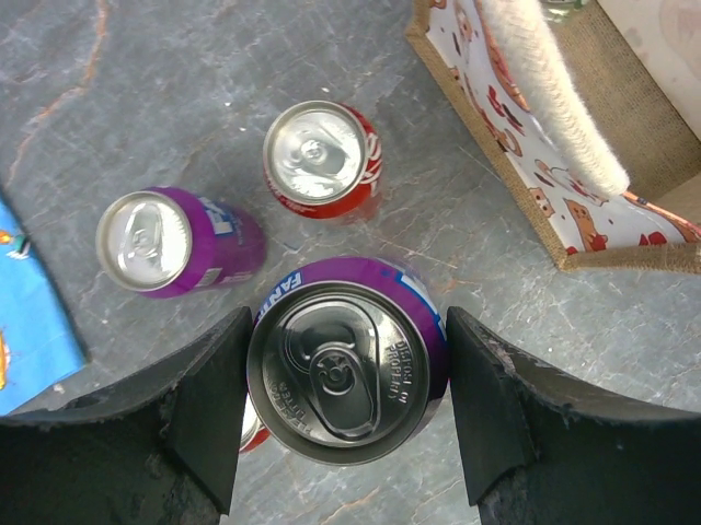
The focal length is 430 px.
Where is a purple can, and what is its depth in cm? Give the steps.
Position in the image: (169, 243)
Edge pixels: (181, 189), (181, 294)
Size in pixels = 294 - 189 = 105 px
True size: about 5.9 cm
Depth = focal length * true size / size in pixels = 430 * 5.9 / 105 = 24.2 cm
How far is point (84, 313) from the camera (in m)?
0.353
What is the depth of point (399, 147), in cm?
32.7
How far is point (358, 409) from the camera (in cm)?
11.9
